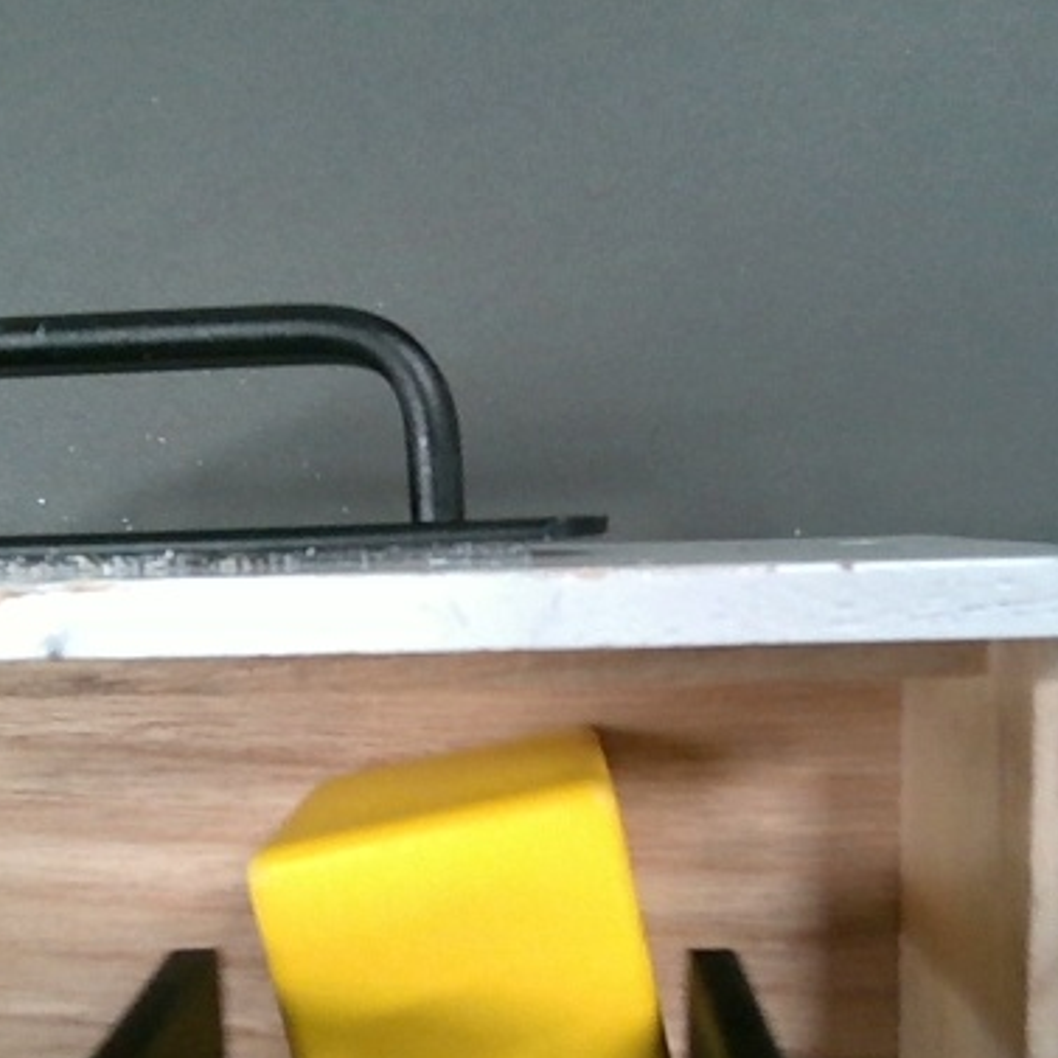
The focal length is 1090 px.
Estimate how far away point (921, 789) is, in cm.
18.2
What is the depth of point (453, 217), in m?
0.29
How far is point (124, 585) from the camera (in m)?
0.12
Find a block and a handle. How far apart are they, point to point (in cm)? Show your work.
Block: at (447, 902), depth ≈ 14.0 cm
Handle: at (248, 335), depth ≈ 14.8 cm
Difference across the image ≈ 8.0 cm
Depth difference = 14.8 - 14.0 = 0.8 cm
Straight-line distance = √(difference across the image² + depth difference²) = √(8.0² + 0.8²) = 8.0 cm
